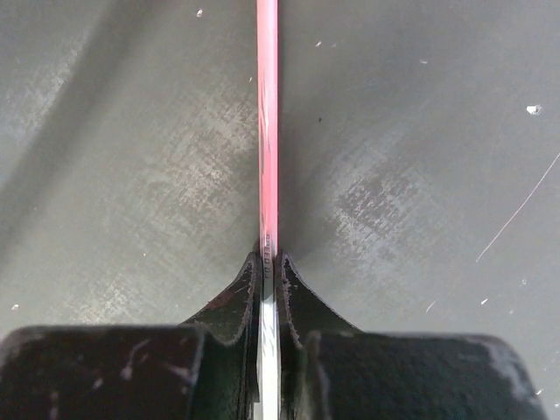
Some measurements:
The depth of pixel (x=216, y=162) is 138 millimeters.
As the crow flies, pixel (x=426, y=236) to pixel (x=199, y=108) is 107 millimeters.
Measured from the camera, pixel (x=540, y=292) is 153 millimeters away.
